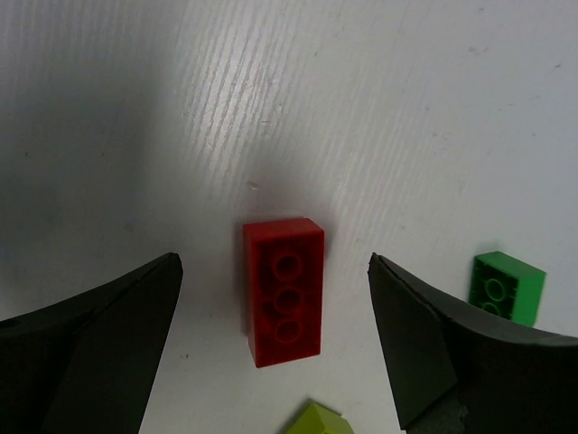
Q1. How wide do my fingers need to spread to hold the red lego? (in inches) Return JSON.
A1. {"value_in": 1.3}

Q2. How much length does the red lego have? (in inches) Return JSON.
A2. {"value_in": 2.6}

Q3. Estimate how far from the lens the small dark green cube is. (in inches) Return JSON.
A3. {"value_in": 7.8}

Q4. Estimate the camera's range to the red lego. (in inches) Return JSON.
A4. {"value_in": 5.8}

